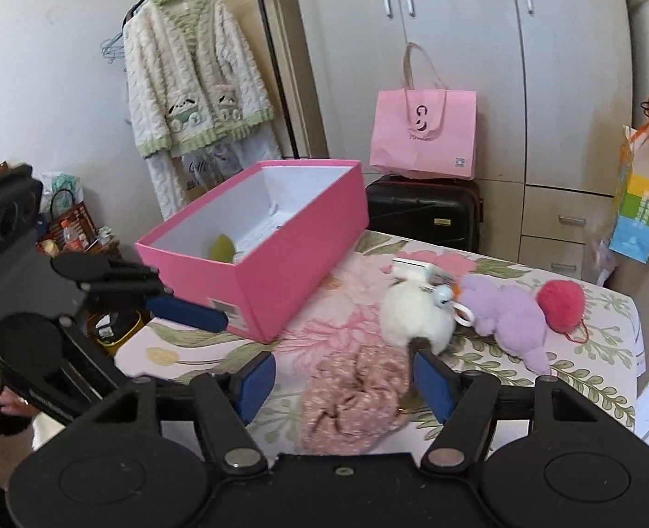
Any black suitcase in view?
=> Yes.
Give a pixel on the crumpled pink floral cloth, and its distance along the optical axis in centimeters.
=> 352,397, 26.8 cm
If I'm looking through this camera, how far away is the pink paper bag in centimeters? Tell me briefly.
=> The camera is 92.9 cm from the pink paper bag.
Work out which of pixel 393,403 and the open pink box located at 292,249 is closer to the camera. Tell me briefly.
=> Pixel 393,403, I think.
